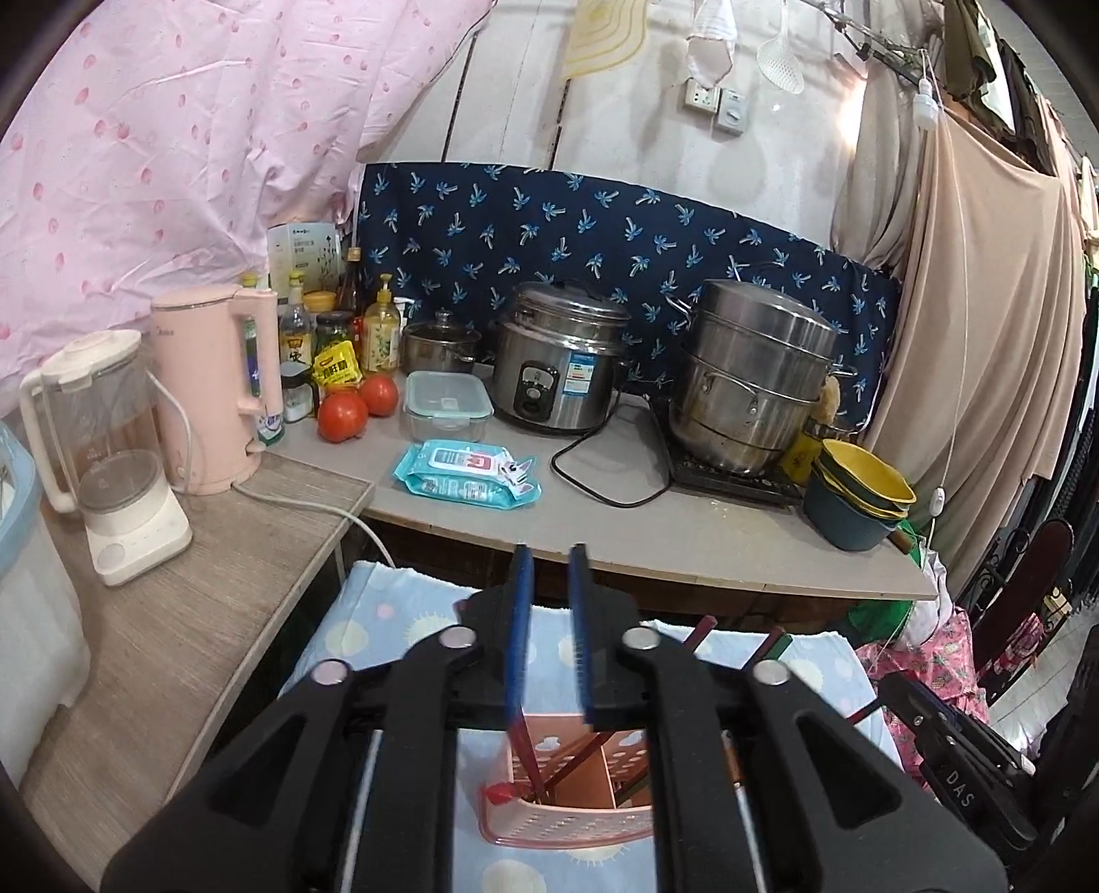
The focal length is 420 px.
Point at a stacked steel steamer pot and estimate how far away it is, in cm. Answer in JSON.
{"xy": [748, 378], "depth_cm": 63.3}
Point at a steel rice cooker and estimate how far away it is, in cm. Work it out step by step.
Pixel: (560, 363)
Edges: (494, 348), (615, 371)
Span in the image = sqrt((615 - 494)**2 + (371 - 348)**2) = 123 px
Real span ~ 22.7 cm
Distance from the camera = focal length * real span / span in the image = 420 * 22.7 / 123 = 77.5 cm
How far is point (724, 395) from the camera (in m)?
0.66
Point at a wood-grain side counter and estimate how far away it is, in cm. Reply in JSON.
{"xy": [205, 584], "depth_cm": 29.6}
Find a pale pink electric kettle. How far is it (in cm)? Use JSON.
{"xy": [212, 384], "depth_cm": 36.4}
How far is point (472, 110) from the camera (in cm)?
83.1
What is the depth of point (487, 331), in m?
1.02
